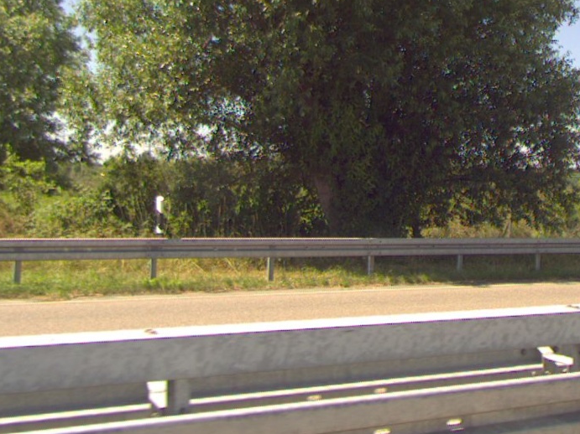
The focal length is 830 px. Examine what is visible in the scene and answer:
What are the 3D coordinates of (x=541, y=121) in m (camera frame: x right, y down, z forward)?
(6.02, -2.21, 19.17)

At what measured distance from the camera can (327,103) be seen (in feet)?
58.3

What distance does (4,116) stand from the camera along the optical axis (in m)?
30.5

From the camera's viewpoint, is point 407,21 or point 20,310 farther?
point 407,21

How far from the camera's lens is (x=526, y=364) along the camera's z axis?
408 cm

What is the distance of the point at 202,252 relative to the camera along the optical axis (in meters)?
15.3

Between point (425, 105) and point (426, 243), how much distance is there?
3.57 meters

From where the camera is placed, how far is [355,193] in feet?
61.6

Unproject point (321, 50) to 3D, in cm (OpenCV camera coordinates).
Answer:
(61, -298, 1538)

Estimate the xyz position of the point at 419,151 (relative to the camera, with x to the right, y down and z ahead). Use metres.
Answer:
(3.14, -1.52, 19.67)

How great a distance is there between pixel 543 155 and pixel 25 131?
19.9 metres

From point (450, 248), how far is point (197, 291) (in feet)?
25.4

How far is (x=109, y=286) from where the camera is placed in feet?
41.1

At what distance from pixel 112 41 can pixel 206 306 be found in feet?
24.7

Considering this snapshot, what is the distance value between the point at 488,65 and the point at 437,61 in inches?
48.2

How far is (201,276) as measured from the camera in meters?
13.2

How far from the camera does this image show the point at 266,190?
20.1 metres

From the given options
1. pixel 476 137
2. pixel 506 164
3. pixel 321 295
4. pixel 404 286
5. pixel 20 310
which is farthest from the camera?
pixel 506 164

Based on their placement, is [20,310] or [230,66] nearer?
[20,310]

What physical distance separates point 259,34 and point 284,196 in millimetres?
4512

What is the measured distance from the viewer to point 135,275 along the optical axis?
12.9m

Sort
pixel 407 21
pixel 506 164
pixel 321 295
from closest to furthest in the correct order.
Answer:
pixel 321 295 → pixel 407 21 → pixel 506 164
